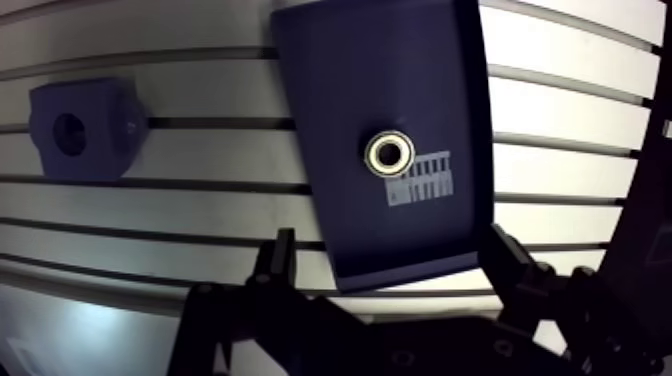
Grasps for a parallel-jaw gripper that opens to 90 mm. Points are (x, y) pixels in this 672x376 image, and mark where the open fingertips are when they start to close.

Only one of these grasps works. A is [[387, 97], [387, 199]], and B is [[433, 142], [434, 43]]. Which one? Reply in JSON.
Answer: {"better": "A", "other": "misses"}

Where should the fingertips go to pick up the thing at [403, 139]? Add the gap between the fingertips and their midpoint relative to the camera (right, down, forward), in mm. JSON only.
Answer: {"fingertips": [[352, 168], [422, 133]], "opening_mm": 54, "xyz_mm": [46, -28, 262]}

